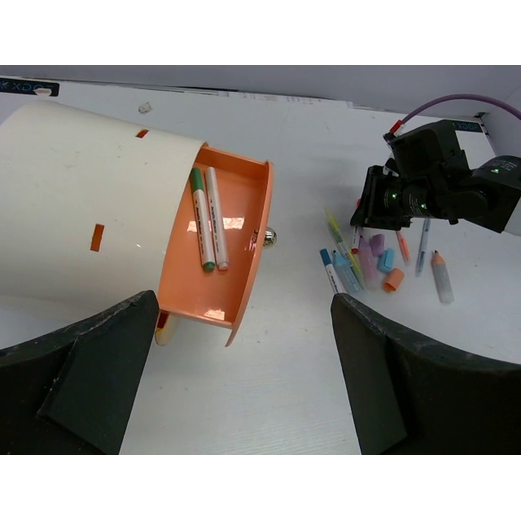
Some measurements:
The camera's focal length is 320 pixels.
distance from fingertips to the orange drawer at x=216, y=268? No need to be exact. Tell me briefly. It's 182 mm.
